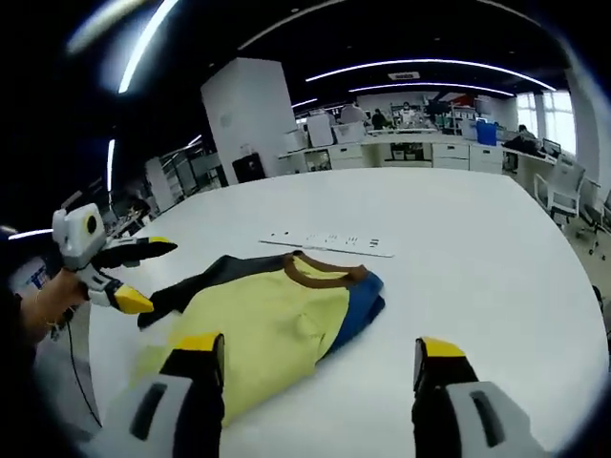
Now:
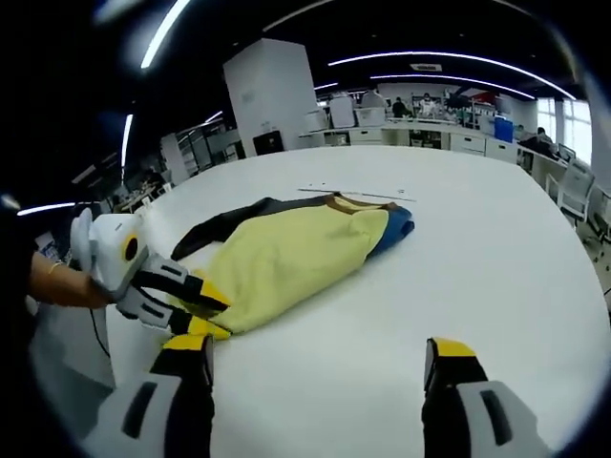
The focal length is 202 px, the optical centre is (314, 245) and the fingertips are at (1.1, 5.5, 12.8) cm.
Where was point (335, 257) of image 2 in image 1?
[281, 365]
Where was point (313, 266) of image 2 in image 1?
[258, 375]
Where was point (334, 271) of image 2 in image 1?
[280, 383]
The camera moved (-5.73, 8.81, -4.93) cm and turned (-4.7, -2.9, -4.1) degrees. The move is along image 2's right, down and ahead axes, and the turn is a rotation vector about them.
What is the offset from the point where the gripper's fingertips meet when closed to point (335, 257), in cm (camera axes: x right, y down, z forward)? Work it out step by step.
In image 1: (281, 365)
Lens distortion: too large to triangulate
Estimated depth ≈ 23.2 cm
Right of the camera = (x − centre x) × depth / focal length = (335 − 314) × 23.2 / 202 = 2.4 cm
Down from the camera = (y − centre y) × depth / focal length = (257 − 245) × 23.2 / 202 = 1.4 cm
From the fingertips = (right, down, depth) − fingertips = (2.4, 1.4, 23.2) − (1.1, 5.5, 12.8) = (1.3, -4.1, 10.4) cm
If I closed now, would that point be between the fingertips? no
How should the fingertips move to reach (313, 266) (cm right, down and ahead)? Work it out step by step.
In image 1: (258, 375)
Lens distortion: too large to triangulate
Estimated depth ≈ 22.4 cm
Right of the camera = (x − centre x) × depth / focal length = (313 − 314) × 22.4 / 202 = -0.1 cm
Down from the camera = (y − centre y) × depth / focal length = (266 − 245) × 22.4 / 202 = 2.3 cm
From the fingertips = (right, down, depth) − fingertips = (-0.1, 2.3, 22.4) − (1.1, 5.5, 12.8) = (-1.2, -3.2, 9.6) cm
If I closed now, would that point be between the fingertips? no
